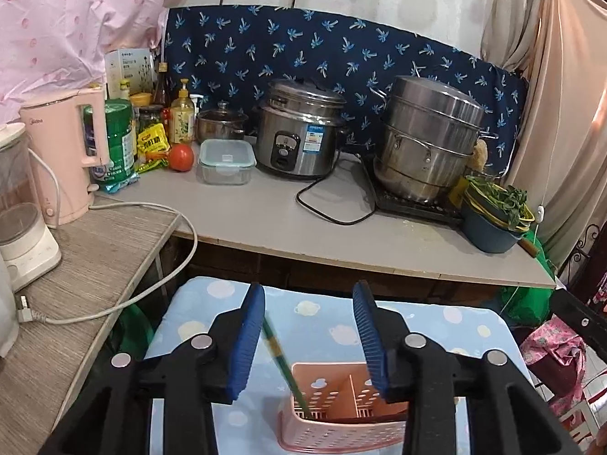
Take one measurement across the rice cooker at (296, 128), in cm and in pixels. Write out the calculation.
Actual size ~ 24.3 cm
Edge pixels: (259, 125), (343, 133)
Size in the image = sqrt((343 - 259)**2 + (133 - 125)**2) = 84 px
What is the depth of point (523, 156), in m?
0.867
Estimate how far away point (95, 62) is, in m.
0.565
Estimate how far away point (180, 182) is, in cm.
68.0
